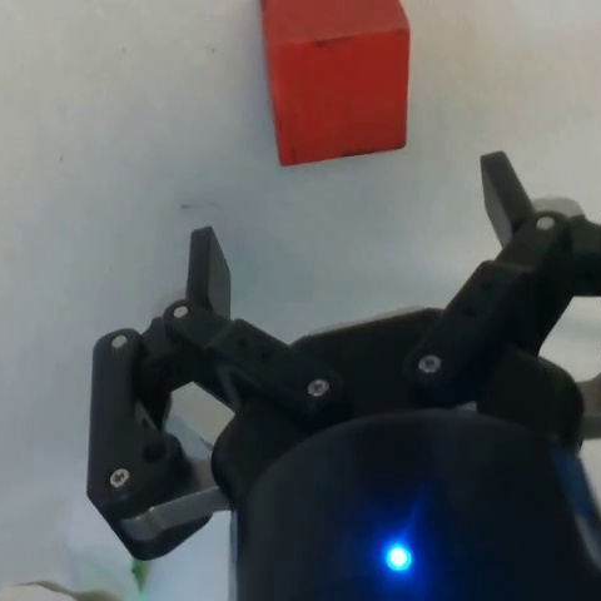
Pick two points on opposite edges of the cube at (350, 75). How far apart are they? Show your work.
Actual size ≈ 4.9 cm
Edges: (269, 83), (408, 71)
Size in pixels = sqrt((408 - 269)^2 + (83 - 71)^2) = 140 px
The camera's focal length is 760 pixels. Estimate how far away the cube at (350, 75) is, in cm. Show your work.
Distance from the camera = focal length * actual size / size in pixels = 760 * 4.9 / 140 = 26.6 cm
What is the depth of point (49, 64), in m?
0.309
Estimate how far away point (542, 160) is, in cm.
36.4
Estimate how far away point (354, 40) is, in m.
0.260
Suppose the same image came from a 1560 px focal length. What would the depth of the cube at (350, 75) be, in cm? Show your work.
Distance from the camera = focal length * actual size / size in pixels = 1560 * 4.9 / 140 = 54.6 cm
